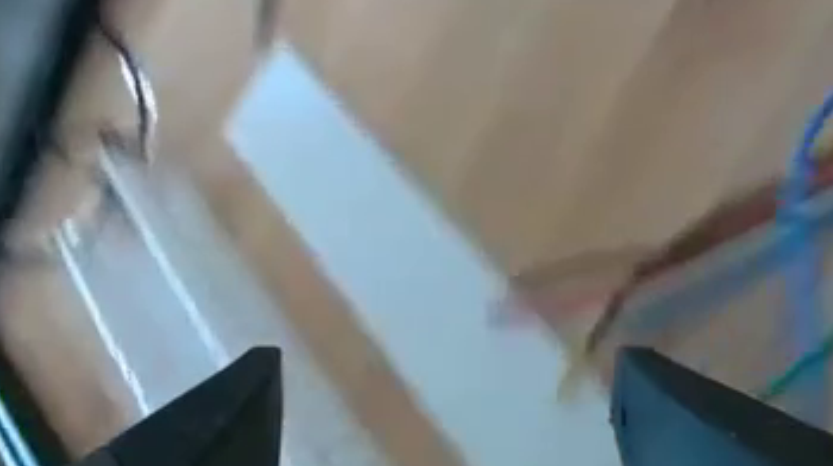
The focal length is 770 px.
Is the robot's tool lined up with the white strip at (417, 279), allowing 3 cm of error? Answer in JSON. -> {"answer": false}
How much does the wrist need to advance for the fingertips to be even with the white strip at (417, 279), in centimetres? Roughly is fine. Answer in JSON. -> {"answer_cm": 17}
